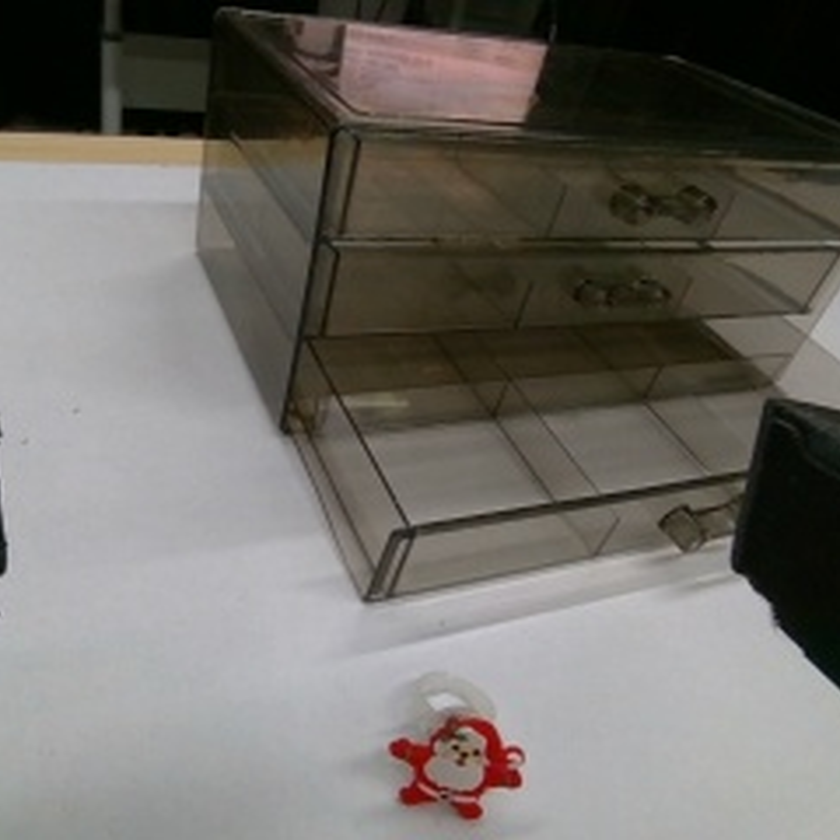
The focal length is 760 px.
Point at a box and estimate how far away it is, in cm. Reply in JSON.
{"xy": [537, 232], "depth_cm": 23.9}
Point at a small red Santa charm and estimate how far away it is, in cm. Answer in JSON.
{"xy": [463, 761], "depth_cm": 16.0}
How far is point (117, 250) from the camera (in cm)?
33.9
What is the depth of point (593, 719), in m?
0.192
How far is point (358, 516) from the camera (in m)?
0.216
